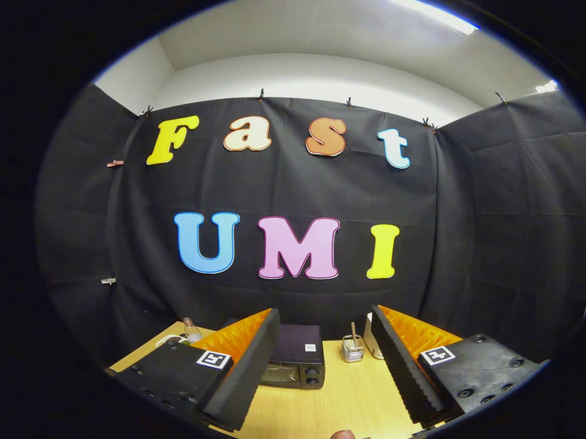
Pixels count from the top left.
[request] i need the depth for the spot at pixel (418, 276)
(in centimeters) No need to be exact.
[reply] Roughly 92 cm
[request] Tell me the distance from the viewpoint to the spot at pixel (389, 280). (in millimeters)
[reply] Roughly 904 mm
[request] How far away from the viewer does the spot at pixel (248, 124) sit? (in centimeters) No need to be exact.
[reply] Roughly 101 cm
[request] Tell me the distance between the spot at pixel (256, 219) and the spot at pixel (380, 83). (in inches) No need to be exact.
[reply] Roughly 63 in
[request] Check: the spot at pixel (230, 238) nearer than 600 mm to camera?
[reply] No
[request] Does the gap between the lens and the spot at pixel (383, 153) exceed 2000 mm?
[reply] No
